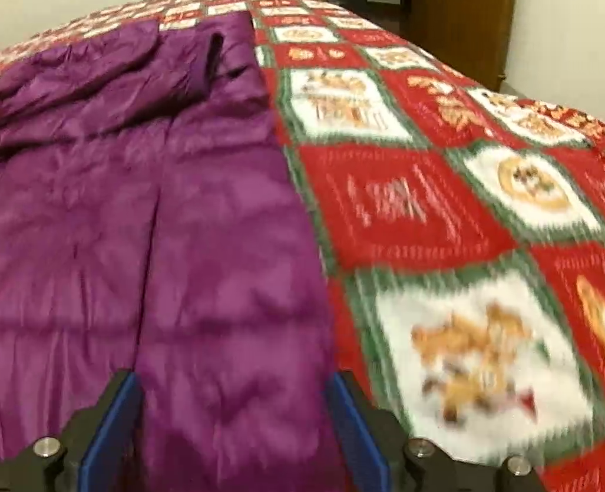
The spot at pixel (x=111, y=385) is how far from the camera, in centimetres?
roughly 8.7 cm
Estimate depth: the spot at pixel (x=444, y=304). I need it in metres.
roughly 0.133 m
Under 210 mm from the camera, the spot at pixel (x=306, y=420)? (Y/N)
Y
